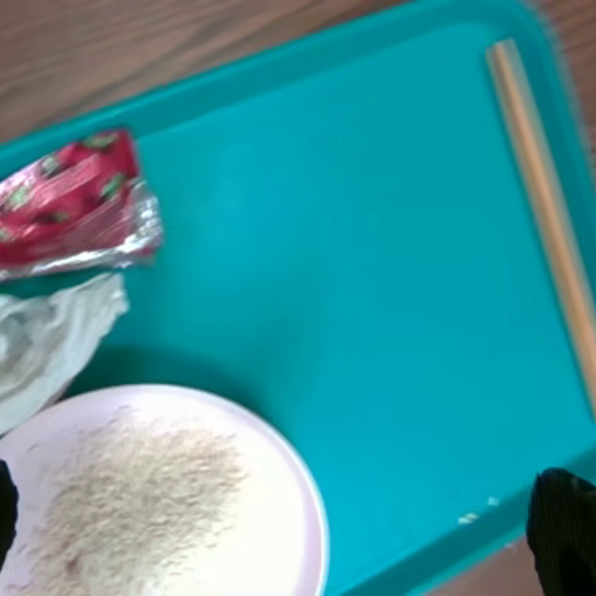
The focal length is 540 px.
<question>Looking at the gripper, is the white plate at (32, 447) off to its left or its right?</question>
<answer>Left</answer>
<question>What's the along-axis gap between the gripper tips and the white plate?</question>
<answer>12.1 centimeters</answer>
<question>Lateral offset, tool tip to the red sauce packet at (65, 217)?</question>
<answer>Left: 9.4 centimeters</answer>
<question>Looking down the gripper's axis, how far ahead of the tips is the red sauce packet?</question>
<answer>16.2 centimeters</answer>
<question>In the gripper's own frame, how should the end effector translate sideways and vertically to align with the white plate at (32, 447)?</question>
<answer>Left: 11.1 centimeters / down: 9.8 centimeters</answer>
